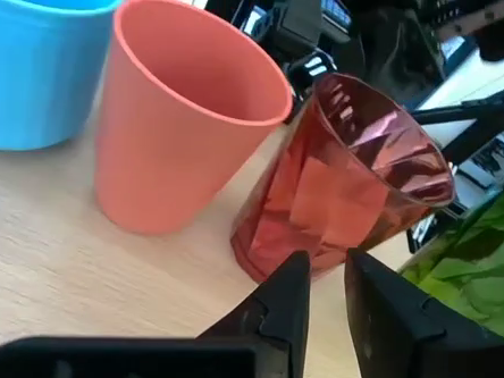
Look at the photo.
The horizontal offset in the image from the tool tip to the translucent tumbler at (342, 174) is 0.5 inches right.
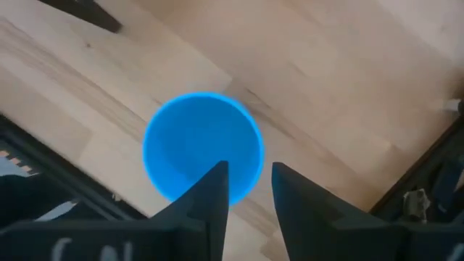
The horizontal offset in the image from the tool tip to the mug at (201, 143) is 1.6 inches left.
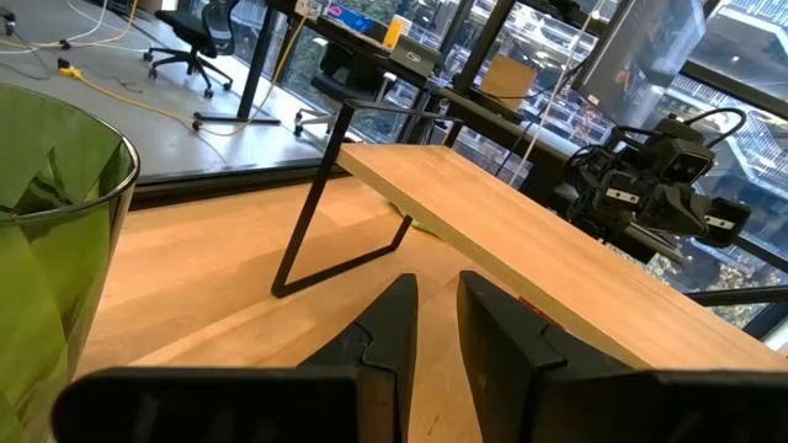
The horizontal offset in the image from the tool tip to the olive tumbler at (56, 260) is 4.4 inches left.
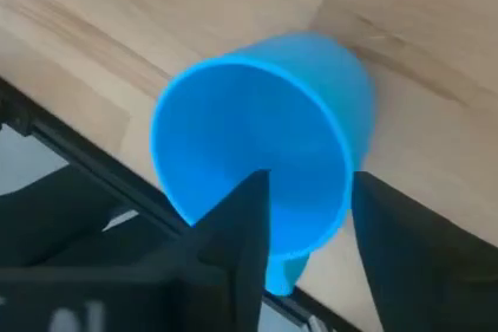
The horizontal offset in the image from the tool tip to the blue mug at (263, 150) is 0.8 inches left.
